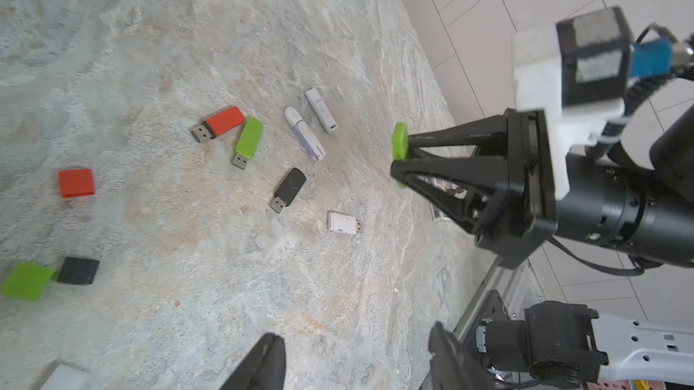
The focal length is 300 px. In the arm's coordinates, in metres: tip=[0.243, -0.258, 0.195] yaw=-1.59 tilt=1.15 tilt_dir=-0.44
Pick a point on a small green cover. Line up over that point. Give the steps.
Small green cover: pixel (29, 278)
Spot straight below the gripper: (189, 348)
Error right in the picture: about -0.094 m
Error up in the picture: about 0.032 m
Picture right, in the arm's axes = (cos(yaw), sin(yaw)) = (cos(-1.59), sin(-1.59)) = (-0.019, -1.000)
Picture up, in the arm's axes = (-sin(yaw), cos(yaw)) = (1.000, -0.019)
Move = error right * picture right + error up * picture up = -0.094 * (-0.019, -1.000) + 0.032 * (1.000, -0.019) = (0.034, 0.093) m
Target = tip + move = (0.243, -0.258) + (0.034, 0.093) = (0.277, -0.165) m
Length of the move = sqrt(0.034^2 + 0.093^2) = 0.099 m
Already lined up (within 0.02 m)? 0.099 >= 0.02, so no
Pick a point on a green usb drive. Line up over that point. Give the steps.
Green usb drive: pixel (248, 145)
Spot straight below the gripper: (189, 348)
Error right in the picture: about 0.010 m
Error up in the picture: about 0.160 m
Picture right, in the arm's axes = (cos(yaw), sin(yaw)) = (cos(-1.59), sin(-1.59)) = (-0.019, -1.000)
Picture up, in the arm's axes = (-sin(yaw), cos(yaw)) = (1.000, -0.019)
Move = error right * picture right + error up * picture up = 0.010 * (-0.019, -1.000) + 0.160 * (1.000, -0.019) = (0.160, -0.013) m
Target = tip + move = (0.243, -0.258) + (0.160, -0.013) = (0.403, -0.271) m
Length of the move = sqrt(0.160^2 + (-0.013)^2) = 0.161 m
Already lined up (within 0.02 m)? 0.161 >= 0.02, so no
